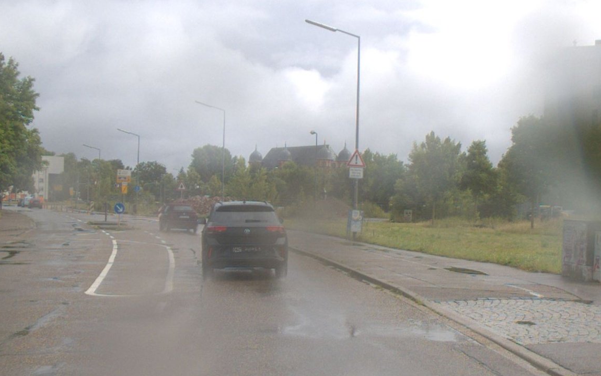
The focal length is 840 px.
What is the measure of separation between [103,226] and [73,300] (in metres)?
33.1

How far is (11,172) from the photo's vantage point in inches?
2382

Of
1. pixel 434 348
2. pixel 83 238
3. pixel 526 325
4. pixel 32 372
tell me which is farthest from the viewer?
pixel 83 238

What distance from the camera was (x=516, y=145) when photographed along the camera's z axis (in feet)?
170

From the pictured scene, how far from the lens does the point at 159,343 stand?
31.1ft

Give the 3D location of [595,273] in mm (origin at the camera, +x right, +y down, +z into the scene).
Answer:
(5654, 1553, 16085)

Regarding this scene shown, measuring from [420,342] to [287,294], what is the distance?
17.3ft

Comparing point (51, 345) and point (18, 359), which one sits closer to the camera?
point (18, 359)

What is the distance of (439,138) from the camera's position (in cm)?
6461

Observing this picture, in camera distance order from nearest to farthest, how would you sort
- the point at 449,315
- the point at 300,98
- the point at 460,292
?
the point at 449,315
the point at 460,292
the point at 300,98

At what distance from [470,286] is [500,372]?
22.6 ft

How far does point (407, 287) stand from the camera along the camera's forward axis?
14.5 m

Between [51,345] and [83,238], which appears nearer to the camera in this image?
[51,345]

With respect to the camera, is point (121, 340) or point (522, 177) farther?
point (522, 177)

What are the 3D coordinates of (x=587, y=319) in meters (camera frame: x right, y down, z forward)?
(3.72, 1.63, 10.89)

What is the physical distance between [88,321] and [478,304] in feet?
18.6

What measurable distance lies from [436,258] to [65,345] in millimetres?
14756

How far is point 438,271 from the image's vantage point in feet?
58.5

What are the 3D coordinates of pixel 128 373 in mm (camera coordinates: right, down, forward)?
(-1562, 1606, 7633)

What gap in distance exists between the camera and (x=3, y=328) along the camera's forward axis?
10.4 m

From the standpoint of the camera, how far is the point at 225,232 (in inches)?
652

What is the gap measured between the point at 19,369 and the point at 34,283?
859 cm

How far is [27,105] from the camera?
245 feet
